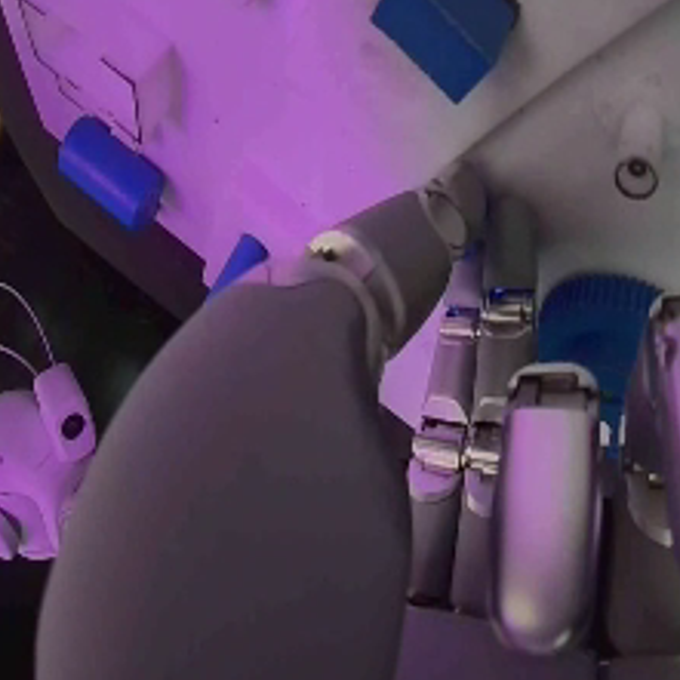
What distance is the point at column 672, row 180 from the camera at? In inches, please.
3.2 inches
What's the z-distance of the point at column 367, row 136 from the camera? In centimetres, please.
11.9 centimetres
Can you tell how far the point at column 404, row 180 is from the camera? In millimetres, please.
126 millimetres
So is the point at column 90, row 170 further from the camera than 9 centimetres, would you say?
Yep
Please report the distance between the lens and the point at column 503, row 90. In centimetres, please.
8.5 centimetres
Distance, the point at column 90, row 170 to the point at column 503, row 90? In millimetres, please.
223 millimetres
